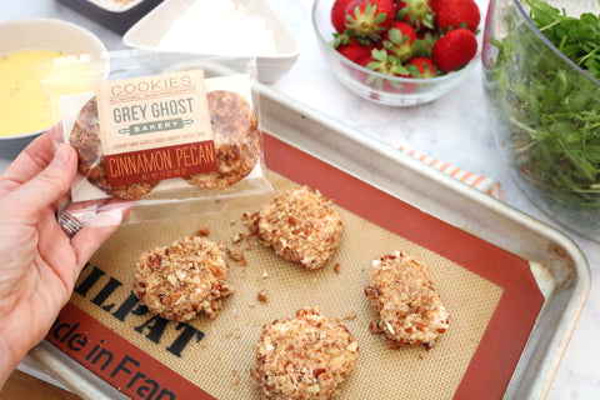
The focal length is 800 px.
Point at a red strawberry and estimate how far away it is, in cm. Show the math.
Pixel: (454, 49)
Edges: (435, 64), (474, 34)
Size in pixels = √((474 − 435)² + (64 − 34)²) = 49 px
Real size ≈ 3.6 cm
Distance = focal length × real size ÷ size in pixels = 800 × 3.6 ÷ 49 = 58.8 cm
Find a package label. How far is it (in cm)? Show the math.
Pixel: (155, 128)
Edges: (100, 135), (209, 120)
Size in pixels = √((209 − 100)² + (135 − 120)²) = 110 px
Real size ≈ 7.2 cm
Distance = focal length × real size ÷ size in pixels = 800 × 7.2 ÷ 110 = 52.4 cm
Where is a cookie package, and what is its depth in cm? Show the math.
Pixel: (158, 135)
Edges: (58, 140), (260, 130)
Size in pixels = √((260 − 58)² + (140 − 130)²) = 202 px
Real size ≈ 13.6 cm
Distance = focal length × real size ÷ size in pixels = 800 × 13.6 ÷ 202 = 53.9 cm
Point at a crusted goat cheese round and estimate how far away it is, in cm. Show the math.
Pixel: (183, 279)
Edges: (134, 286), (228, 271)
Size in pixels = √((228 − 134)² + (286 − 271)²) = 95 px
Real size ≈ 6.3 cm
Distance = focal length × real size ÷ size in pixels = 800 × 6.3 ÷ 95 = 53.1 cm
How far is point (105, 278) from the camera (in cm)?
54.7
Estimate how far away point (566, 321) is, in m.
0.508
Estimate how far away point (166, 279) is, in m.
0.527
